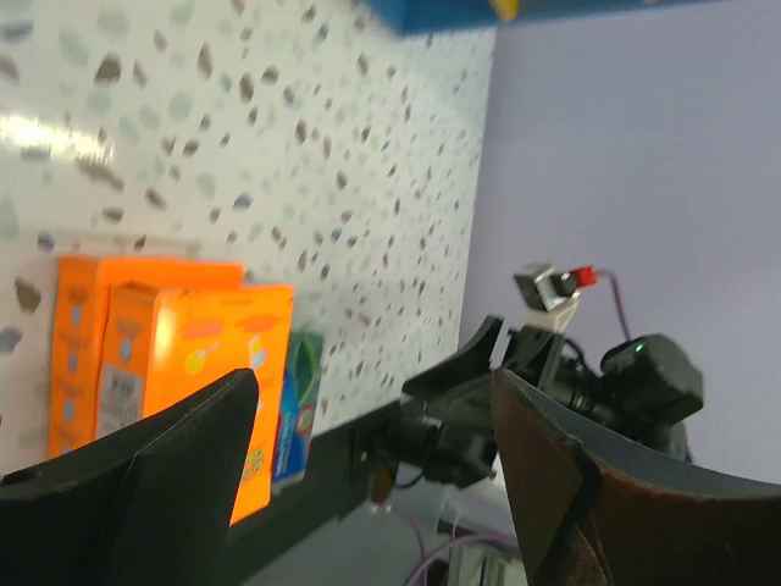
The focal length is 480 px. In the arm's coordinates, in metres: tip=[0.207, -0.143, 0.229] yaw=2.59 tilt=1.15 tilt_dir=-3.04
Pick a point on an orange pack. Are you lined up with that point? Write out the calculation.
Orange pack: pixel (172, 341)
Spot straight below the gripper: (15, 288)
Error right in the image ≈ 0.029 m
Error up in the image ≈ -0.023 m
Image right, in the arm's axes = (cos(yaw), sin(yaw)) = (cos(2.59), sin(2.59)) = (-0.852, 0.524)
Image up, in the arm's axes = (-sin(yaw), cos(yaw)) = (-0.524, -0.852)
Move = error right × image right + error up × image up = 0.029 × (-0.852, 0.524) + (-0.023) × (-0.524, -0.852) = (-0.013, 0.035) m
Target = tip + move = (0.207, -0.143) + (-0.013, 0.035) = (0.194, -0.108) m
Length of the move = √((-0.013)² + 0.035²) = 0.037 m
Lined up (within 0.02 m)? 0.037 ≥ 0.02, so no
